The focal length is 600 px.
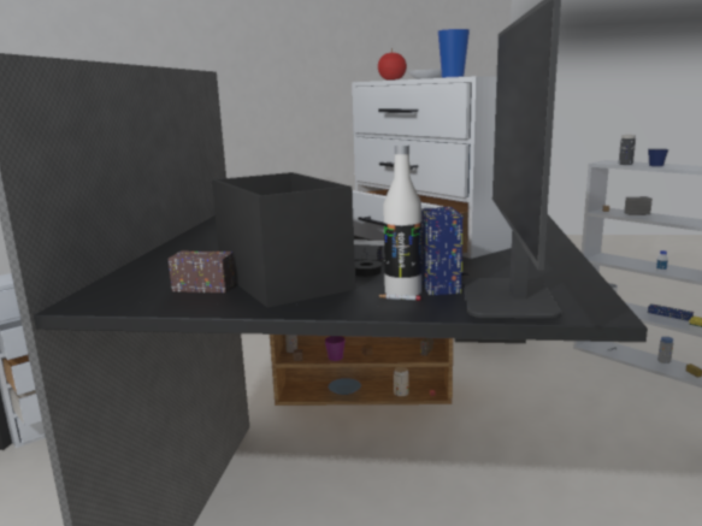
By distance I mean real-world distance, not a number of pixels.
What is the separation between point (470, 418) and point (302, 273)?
1591 millimetres

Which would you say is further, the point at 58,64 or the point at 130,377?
the point at 130,377

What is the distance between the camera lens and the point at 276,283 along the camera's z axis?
1.183 m

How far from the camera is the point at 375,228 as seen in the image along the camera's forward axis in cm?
162.8

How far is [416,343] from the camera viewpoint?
9.165ft

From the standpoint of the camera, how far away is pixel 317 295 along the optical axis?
4.051 feet

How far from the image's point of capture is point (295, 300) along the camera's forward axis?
121.3 cm

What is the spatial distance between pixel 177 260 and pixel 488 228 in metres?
0.750

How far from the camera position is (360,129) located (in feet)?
5.651

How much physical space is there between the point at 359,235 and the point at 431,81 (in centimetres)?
46.0

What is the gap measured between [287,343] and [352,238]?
158.2cm

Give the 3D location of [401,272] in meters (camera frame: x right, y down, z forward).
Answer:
(0.103, 0.020, 1.205)

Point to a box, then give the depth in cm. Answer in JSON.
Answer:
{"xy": [202, 271], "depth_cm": 128.0}

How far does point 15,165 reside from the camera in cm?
114.1

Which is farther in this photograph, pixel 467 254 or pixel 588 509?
pixel 588 509

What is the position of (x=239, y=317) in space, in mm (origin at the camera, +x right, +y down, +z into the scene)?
(-211, 103, 1140)

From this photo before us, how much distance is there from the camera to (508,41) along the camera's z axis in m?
1.164

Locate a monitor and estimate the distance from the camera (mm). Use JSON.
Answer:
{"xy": [523, 163], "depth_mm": 990}

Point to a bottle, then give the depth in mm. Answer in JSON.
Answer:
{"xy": [402, 230], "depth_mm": 1181}
